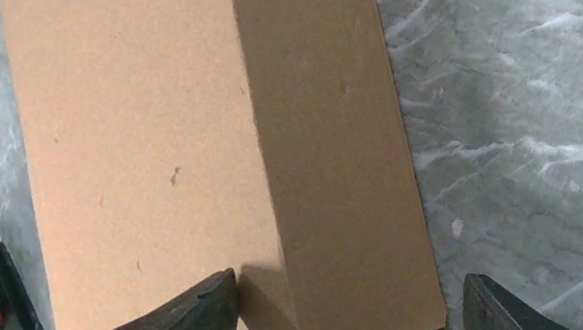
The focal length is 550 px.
Assess if the spot at (x=282, y=71) is at a larger distance from the camera than the spot at (x=126, y=102).
no
Relative to the camera, is the spot at (x=267, y=185) nearer than the spot at (x=77, y=174)?
yes
Find the distance between the spot at (x=277, y=81) and the camera.
148 millimetres from the camera.
distance the spot at (x=277, y=81) and the spot at (x=364, y=296)
It comes to 62 millimetres.
the depth at the spot at (x=364, y=296)?
It's about 144 millimetres away.
What is the true 3D distance from the spot at (x=552, y=69) to the spot at (x=267, y=185)?
They're about 82 millimetres apart.
